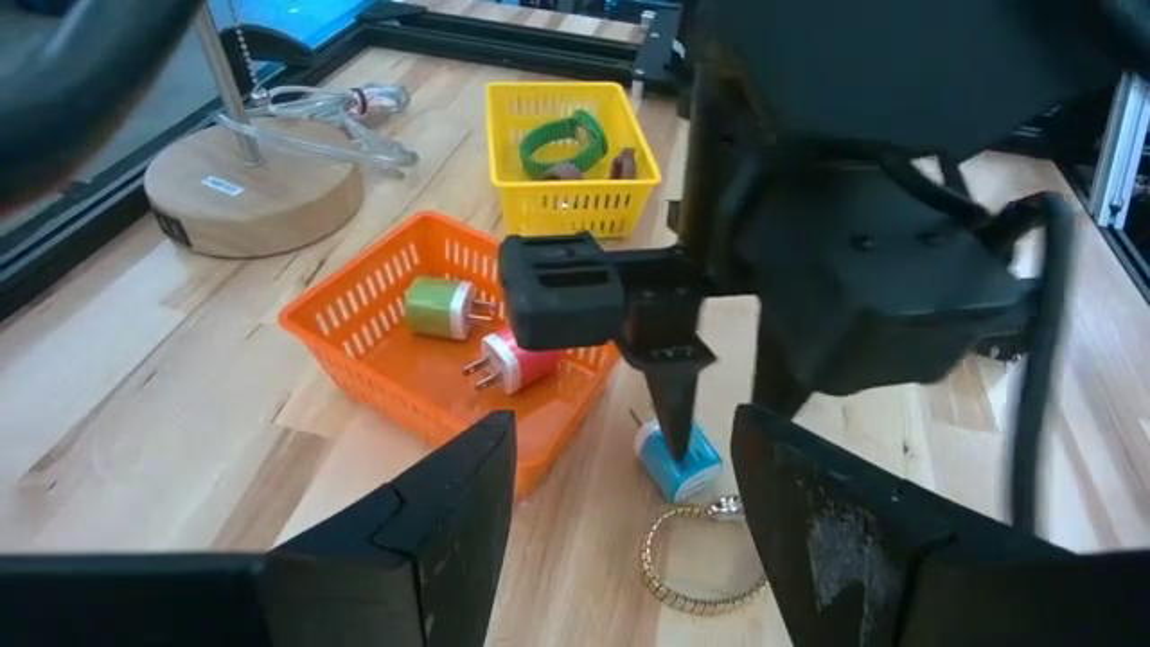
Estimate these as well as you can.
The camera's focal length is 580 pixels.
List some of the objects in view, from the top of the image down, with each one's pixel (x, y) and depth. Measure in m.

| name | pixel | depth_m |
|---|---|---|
| white power cord | [353, 110] | 0.502 |
| green bracelet | [581, 124] | 0.451 |
| round wooden lamp base | [202, 193] | 0.387 |
| orange plastic basket | [351, 322] | 0.318 |
| gold bracelet | [726, 507] | 0.288 |

